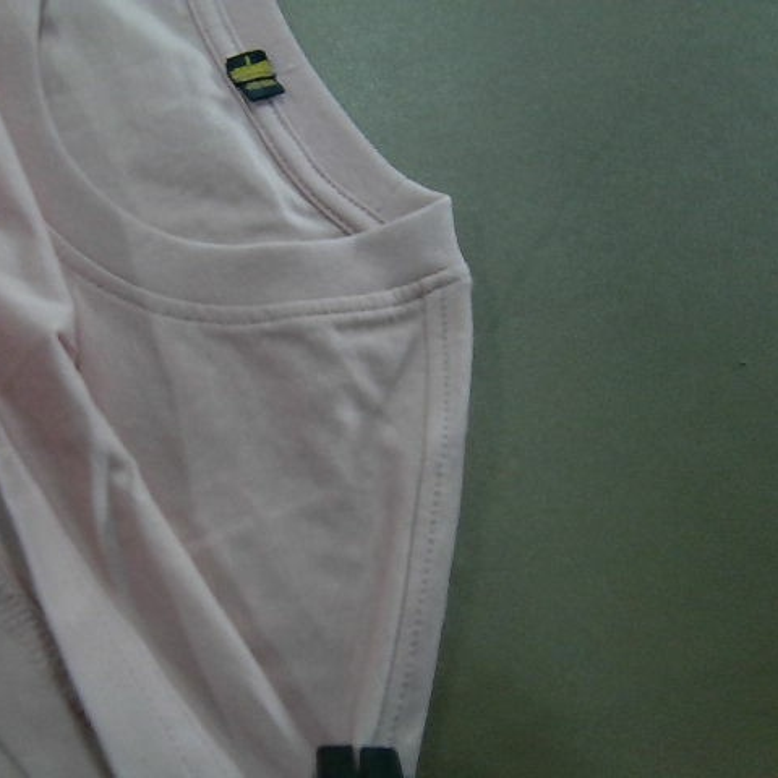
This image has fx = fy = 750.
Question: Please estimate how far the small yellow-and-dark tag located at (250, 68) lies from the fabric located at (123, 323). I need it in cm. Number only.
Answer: 8.3

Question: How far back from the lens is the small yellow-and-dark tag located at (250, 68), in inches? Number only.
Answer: 8.3

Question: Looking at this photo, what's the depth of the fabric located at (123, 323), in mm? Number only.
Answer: 191

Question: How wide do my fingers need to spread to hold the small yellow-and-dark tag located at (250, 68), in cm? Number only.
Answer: 1.2

